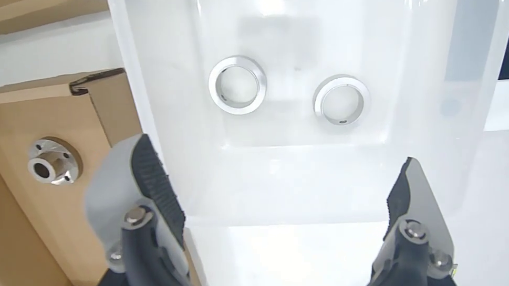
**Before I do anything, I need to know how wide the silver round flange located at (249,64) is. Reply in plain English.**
To grasp the silver round flange located at (249,64), the gripper must open about 4.9 cm.

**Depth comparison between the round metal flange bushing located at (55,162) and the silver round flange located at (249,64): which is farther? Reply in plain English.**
As for the round metal flange bushing located at (55,162) and the silver round flange located at (249,64), the farther away is the round metal flange bushing.

